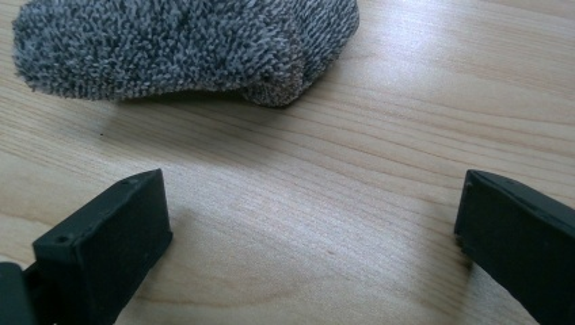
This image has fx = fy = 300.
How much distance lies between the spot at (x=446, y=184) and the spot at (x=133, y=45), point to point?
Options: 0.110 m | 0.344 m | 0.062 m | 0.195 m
0.110 m
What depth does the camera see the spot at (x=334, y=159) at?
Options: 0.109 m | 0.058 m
0.109 m
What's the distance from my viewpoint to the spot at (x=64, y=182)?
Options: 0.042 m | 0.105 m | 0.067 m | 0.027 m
0.105 m
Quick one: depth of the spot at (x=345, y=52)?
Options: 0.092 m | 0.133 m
0.133 m
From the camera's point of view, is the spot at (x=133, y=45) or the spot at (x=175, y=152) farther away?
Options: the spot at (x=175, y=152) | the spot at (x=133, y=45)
the spot at (x=175, y=152)
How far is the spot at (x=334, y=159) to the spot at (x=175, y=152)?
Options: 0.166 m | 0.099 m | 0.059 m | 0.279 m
0.059 m
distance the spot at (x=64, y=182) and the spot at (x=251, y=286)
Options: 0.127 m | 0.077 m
0.077 m
